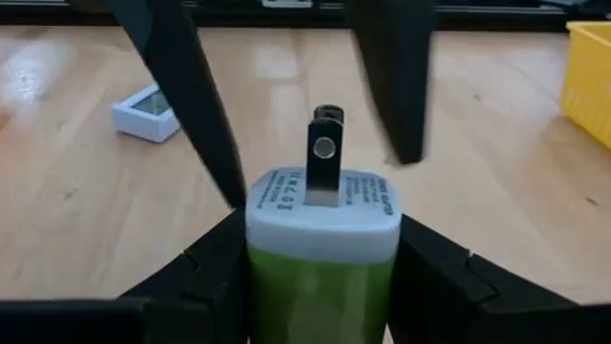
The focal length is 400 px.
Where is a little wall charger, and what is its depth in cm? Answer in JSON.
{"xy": [320, 249], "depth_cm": 7.4}
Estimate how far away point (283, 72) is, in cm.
31.6
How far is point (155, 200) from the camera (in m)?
0.190
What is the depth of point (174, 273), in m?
0.067
